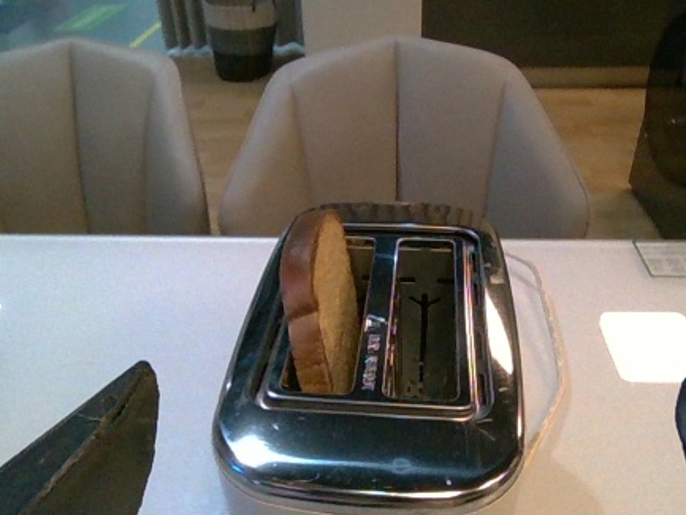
viewer distance to the spot at [639, 379]:
57 centimeters
the toaster @ [381, 509]–the spot at [531, 144] distance:
68 centimeters
